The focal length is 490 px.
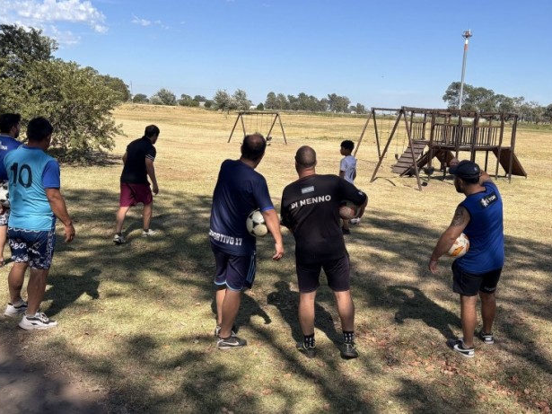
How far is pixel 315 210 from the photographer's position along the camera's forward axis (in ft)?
13.0

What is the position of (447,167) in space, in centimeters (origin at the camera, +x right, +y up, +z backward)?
(669, 154, -1897)

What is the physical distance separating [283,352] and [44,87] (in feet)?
47.5

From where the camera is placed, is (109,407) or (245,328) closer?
(109,407)

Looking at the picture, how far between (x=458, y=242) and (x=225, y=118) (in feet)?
204

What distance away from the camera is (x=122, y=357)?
4.15m

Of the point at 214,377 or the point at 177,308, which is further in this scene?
the point at 177,308

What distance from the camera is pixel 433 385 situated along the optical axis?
3906 millimetres

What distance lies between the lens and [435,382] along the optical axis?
3.96 m

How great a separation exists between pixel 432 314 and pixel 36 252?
3.99 m

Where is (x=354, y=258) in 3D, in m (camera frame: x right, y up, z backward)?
(1.15, -0.75, -7.21)

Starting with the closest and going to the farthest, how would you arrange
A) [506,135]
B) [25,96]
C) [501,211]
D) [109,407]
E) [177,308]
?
[109,407] < [501,211] < [177,308] < [25,96] < [506,135]

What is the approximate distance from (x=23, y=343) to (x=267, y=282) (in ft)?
9.10

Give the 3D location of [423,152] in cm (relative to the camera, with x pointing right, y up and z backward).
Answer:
(553, 206, -1828)

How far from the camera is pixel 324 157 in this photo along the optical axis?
23.1 m

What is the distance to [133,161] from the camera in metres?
7.29

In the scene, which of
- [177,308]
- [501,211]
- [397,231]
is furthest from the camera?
[397,231]

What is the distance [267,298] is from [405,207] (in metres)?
7.11

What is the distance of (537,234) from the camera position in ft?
30.8

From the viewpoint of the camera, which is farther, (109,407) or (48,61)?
(48,61)

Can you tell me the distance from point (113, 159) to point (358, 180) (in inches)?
367

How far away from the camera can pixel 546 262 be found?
7.33m

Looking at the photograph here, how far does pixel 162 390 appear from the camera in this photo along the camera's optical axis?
369cm
